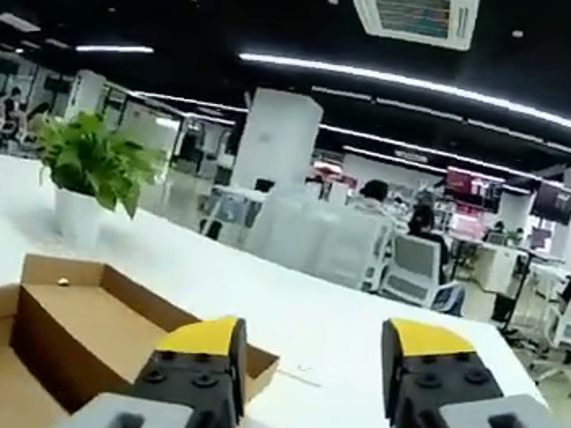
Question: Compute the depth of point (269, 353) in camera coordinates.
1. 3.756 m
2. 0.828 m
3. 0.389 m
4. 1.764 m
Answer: 3. 0.389 m

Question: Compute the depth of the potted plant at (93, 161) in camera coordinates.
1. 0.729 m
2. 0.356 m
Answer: 1. 0.729 m

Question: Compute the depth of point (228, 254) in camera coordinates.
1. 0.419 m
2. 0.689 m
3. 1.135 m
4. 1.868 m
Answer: 3. 1.135 m

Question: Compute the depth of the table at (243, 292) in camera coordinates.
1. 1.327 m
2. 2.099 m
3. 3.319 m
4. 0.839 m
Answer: 4. 0.839 m

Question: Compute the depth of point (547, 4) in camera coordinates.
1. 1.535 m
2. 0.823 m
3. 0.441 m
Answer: 1. 1.535 m

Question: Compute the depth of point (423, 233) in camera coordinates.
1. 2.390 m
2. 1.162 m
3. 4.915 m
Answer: 1. 2.390 m

